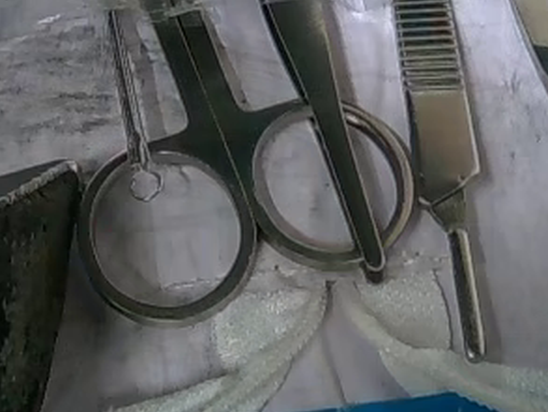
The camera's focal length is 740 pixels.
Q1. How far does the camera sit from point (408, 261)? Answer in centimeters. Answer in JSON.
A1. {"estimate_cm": 9.5}

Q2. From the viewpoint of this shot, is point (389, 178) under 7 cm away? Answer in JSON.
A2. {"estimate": false}

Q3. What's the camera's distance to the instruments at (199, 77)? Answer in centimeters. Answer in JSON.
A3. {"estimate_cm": 10.7}

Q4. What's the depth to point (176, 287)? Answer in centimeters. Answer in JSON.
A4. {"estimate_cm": 9.3}

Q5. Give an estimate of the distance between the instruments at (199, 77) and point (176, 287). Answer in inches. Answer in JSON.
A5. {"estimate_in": 1.3}

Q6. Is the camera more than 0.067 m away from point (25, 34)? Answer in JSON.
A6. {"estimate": true}

